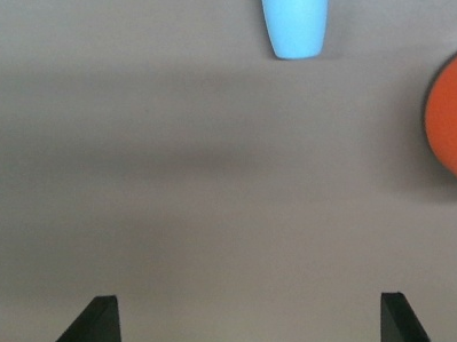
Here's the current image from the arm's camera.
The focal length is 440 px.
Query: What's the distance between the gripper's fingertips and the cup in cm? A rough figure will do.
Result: 36
